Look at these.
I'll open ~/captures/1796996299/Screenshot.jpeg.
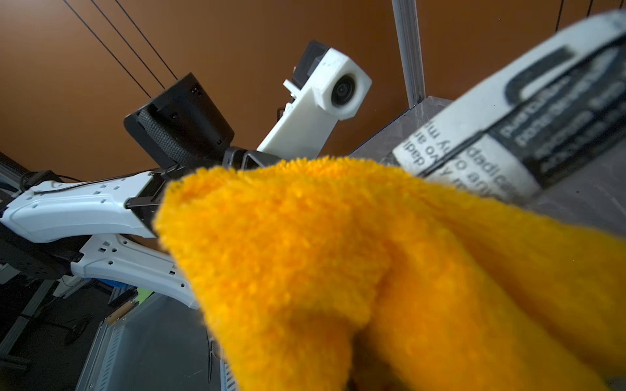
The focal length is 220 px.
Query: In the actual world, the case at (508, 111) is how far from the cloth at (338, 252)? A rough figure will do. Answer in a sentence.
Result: The actual distance between the case at (508, 111) and the cloth at (338, 252) is close to 7 cm.
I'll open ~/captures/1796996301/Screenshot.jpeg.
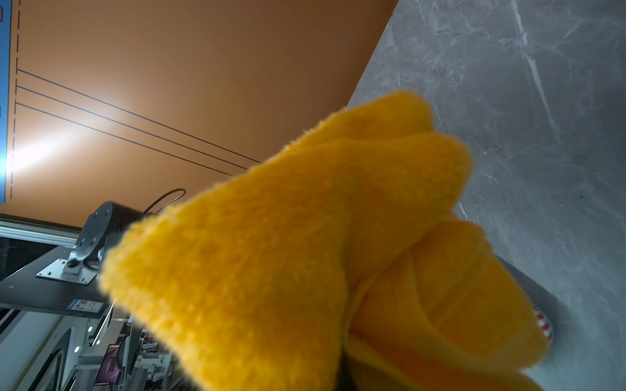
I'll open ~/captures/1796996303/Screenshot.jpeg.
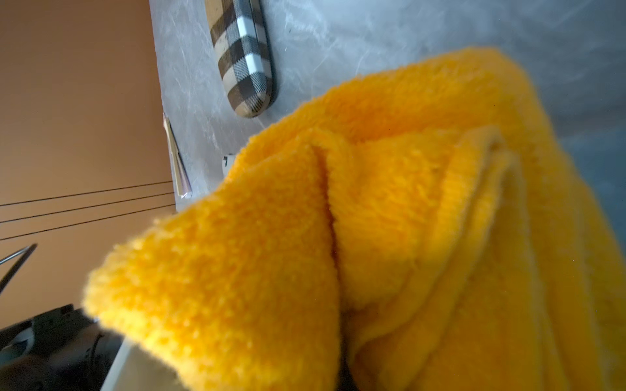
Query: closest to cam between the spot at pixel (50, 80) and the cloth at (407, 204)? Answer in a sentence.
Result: Measured from the camera, the closer of the spot at pixel (50, 80) and the cloth at (407, 204) is the cloth at (407, 204).
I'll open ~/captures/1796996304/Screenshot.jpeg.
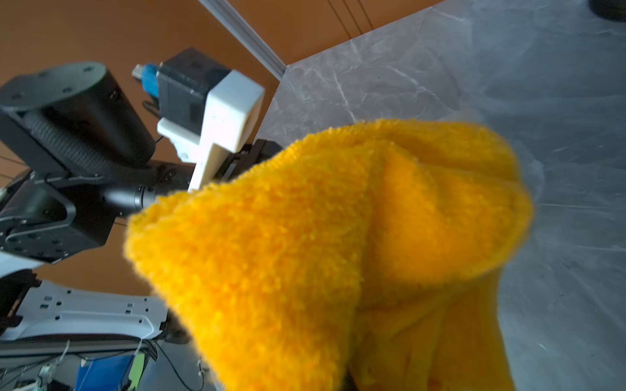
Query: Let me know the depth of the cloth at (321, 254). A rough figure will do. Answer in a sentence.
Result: From the viewpoint of this photo, the cloth at (321, 254) is 5 cm away.
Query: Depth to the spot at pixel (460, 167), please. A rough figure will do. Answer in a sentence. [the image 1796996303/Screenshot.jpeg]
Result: The distance between the lens and the spot at pixel (460, 167) is 6 cm.
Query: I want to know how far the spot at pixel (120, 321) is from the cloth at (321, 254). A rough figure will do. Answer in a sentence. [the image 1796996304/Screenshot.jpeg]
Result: A straight line from the spot at pixel (120, 321) to the cloth at (321, 254) would be 49 cm long.
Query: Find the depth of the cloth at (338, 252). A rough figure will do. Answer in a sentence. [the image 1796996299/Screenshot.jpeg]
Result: From the lens, the cloth at (338, 252) is about 5 cm away.
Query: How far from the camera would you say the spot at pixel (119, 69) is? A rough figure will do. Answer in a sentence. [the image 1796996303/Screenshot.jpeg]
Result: The camera sees the spot at pixel (119, 69) at a depth of 56 cm.
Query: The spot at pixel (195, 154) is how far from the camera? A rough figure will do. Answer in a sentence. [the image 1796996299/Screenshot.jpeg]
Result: The spot at pixel (195, 154) lies at roughly 19 cm from the camera.
